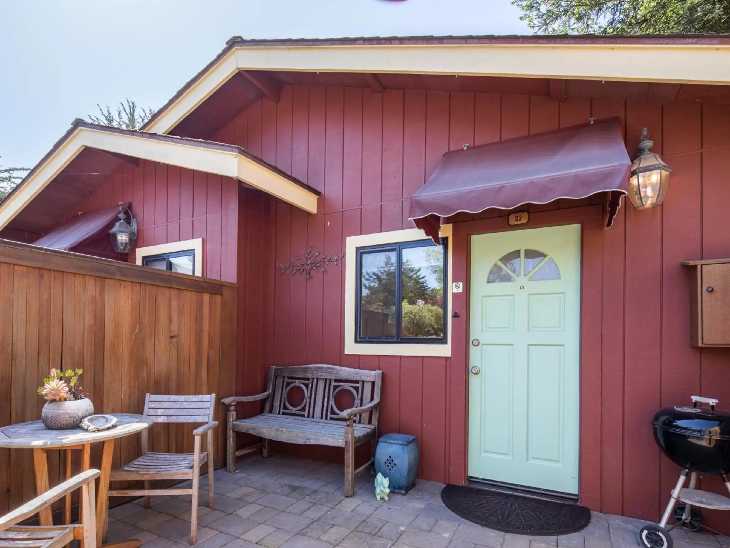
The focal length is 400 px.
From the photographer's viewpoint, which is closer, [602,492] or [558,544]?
[558,544]

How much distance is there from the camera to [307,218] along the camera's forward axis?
444cm

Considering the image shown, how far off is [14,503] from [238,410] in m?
1.90

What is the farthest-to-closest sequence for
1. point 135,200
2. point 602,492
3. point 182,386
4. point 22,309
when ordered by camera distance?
point 135,200
point 182,386
point 602,492
point 22,309

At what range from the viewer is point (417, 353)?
3.69 m

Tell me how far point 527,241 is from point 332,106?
2.57m

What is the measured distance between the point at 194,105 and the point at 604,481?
17.5ft

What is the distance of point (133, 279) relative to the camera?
315 cm

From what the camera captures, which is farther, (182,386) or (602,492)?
(182,386)

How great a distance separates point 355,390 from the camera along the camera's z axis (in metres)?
3.92

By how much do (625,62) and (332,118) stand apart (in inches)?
108

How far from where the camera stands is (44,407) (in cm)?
218

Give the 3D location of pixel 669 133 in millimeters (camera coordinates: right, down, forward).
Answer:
(2182, -1003, 2899)

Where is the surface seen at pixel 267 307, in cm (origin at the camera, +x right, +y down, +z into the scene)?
(-114, 39, 459)

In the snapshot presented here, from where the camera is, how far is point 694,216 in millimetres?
2785

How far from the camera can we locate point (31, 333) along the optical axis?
8.30 feet

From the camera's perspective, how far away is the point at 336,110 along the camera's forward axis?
441cm

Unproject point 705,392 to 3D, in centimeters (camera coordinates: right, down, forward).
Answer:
(227, 79, 271)

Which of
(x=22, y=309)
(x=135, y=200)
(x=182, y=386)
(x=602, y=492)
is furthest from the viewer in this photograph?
(x=135, y=200)

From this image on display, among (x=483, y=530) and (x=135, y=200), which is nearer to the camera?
(x=483, y=530)

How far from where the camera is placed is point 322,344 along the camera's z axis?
13.9ft

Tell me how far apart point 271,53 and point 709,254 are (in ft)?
13.3

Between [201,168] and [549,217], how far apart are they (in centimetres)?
318
